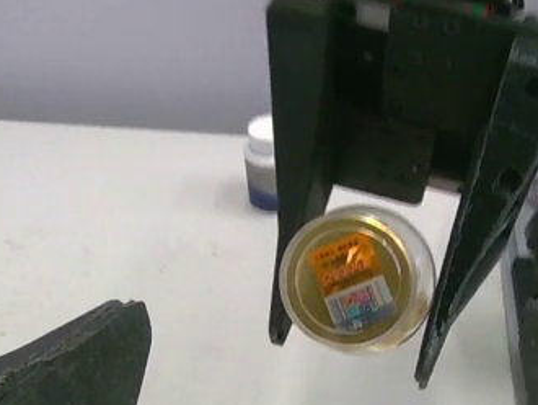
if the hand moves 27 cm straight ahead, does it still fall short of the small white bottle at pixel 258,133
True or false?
true
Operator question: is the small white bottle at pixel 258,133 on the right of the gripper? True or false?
false
